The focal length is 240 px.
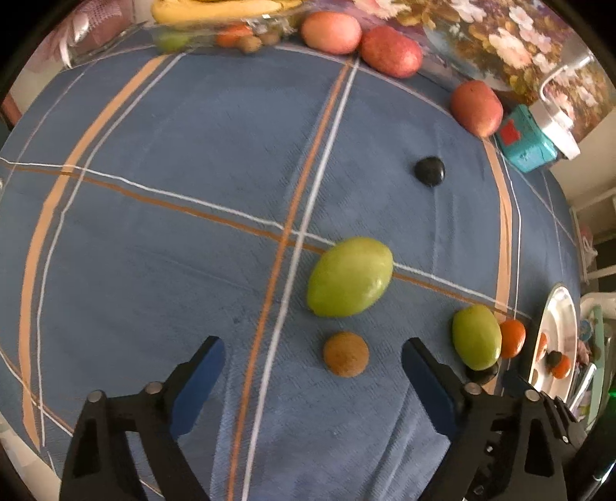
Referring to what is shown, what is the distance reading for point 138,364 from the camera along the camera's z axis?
0.110 meters

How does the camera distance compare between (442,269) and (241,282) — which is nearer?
(241,282)

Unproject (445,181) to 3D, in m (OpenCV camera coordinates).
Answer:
(0.124, -0.082, 0.183)

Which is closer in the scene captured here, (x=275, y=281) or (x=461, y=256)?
(x=275, y=281)

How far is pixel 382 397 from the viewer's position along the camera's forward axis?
5.47 inches

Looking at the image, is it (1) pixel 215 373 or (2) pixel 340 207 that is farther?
(2) pixel 340 207

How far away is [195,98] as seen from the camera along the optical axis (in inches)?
5.85

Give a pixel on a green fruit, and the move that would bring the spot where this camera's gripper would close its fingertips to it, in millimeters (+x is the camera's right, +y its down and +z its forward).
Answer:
(349, 277), offset (19, -31, -15)

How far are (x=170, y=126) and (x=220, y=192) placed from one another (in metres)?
0.084

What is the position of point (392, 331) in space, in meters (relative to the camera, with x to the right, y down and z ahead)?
(0.054, 0.040, 0.148)

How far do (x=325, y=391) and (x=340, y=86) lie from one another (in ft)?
0.851

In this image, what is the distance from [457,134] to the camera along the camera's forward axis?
0.674ft

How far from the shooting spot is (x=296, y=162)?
15.5 centimetres

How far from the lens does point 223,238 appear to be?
0.446ft

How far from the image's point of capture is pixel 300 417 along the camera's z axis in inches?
4.96

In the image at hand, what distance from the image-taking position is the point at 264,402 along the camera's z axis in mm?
124

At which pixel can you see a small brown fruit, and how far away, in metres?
[345, 354], 0.122 metres

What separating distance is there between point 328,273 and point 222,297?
6.3 centimetres

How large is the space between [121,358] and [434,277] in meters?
0.227
